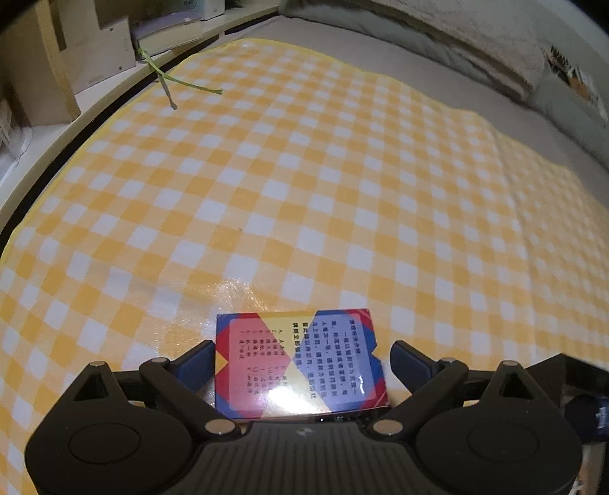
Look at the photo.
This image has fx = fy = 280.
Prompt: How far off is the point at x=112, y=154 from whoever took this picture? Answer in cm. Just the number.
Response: 21.3

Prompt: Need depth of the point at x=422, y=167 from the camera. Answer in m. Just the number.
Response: 0.287

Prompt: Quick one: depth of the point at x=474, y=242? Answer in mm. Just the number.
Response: 250

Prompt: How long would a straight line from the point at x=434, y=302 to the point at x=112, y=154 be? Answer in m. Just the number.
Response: 0.323

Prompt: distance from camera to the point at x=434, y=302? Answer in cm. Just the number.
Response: 20.8

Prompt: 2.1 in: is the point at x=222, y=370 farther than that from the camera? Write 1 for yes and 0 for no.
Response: 1

